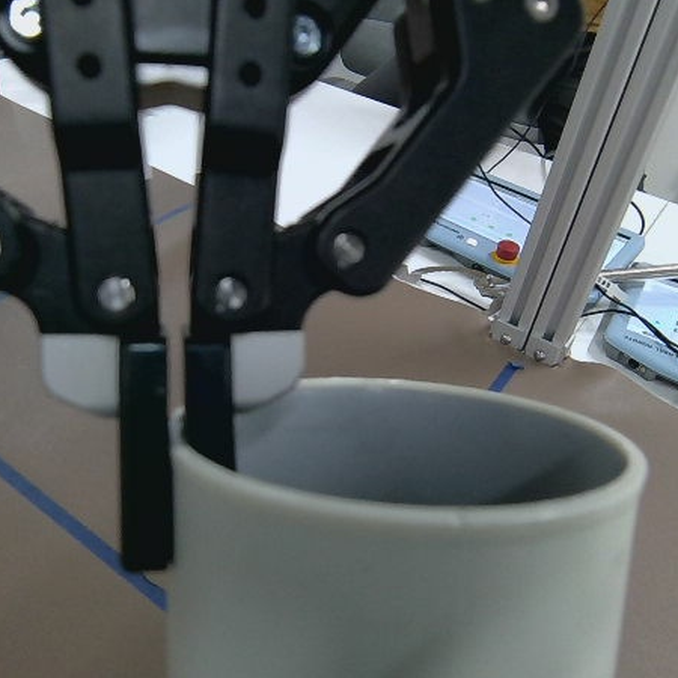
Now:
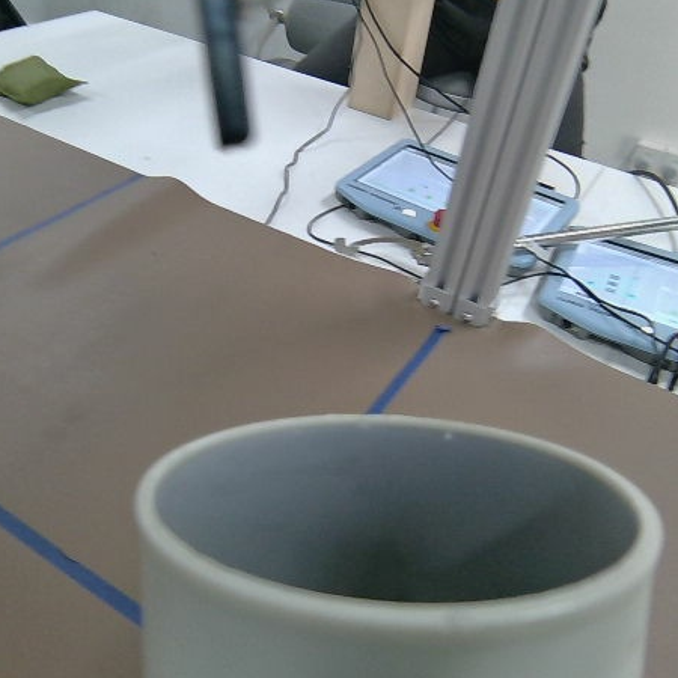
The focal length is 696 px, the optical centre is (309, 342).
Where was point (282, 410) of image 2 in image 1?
hidden
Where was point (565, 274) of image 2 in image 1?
[632, 313]
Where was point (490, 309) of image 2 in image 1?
[564, 348]
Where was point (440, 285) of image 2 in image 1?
[513, 321]
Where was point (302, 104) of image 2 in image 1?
[363, 127]
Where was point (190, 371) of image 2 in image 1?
hidden
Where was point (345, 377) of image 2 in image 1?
hidden
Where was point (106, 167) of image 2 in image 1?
[176, 186]
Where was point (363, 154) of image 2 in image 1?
hidden
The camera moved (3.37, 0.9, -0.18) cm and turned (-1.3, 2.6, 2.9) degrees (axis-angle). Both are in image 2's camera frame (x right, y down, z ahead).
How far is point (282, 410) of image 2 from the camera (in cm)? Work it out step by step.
Match in image 1: hidden, so can't triangulate
Depth ≈ 52.9 cm
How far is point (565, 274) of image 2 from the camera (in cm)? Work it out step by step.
Match in image 1: (632, 313)
Lens distortion: small
Without the rotation = (632, 313) rotated by (1.3, -2.6, -2.9) degrees = (593, 283)
Disparity in x = 593 − 565 = 28 px
Pixels from centre = 593 − 309 = 284 px
Depth = (focal length × move right − pixels from centre × move ahead) / disparity = (696 × 3.37 − 284 × (-0.18)) / 28 = (2345.52 − (-51.12)) / 28 = 2396.64 / 28 = 85.6 cm
